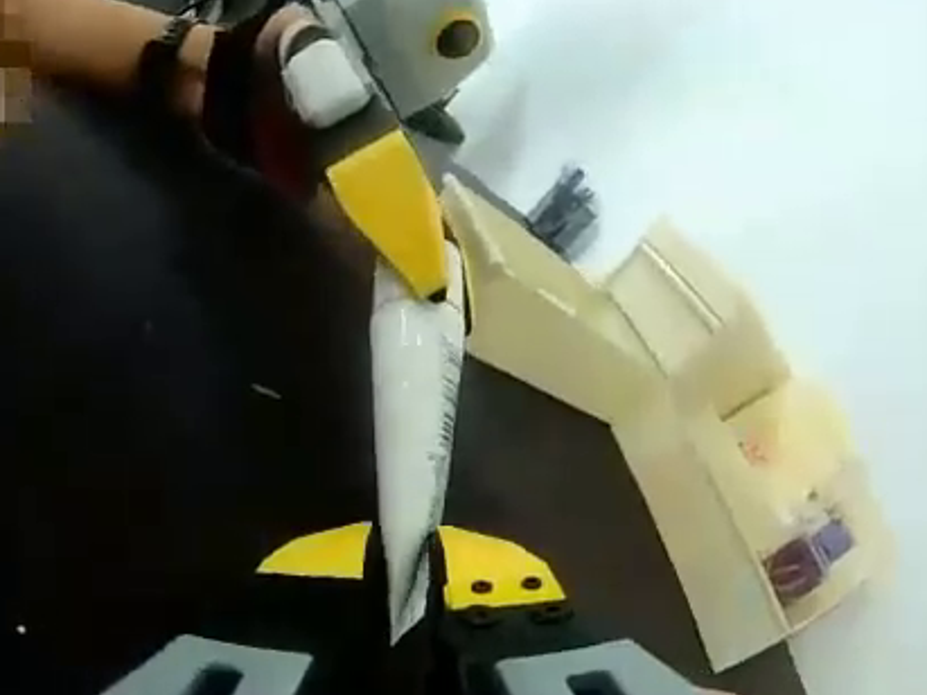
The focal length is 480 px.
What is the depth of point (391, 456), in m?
0.12
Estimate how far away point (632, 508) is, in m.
0.27
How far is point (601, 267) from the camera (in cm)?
75.9
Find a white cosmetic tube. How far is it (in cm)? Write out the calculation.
Location: (418, 400)
Endpoints: (375, 455), (449, 455)
Span in pixels = 449 - 375 = 74 px
True span ≈ 1.9 cm
Depth = focal length * true span / span in pixels = 480 * 1.9 / 74 = 12.3 cm
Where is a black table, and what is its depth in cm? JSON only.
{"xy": [34, 445], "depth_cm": 8.5}
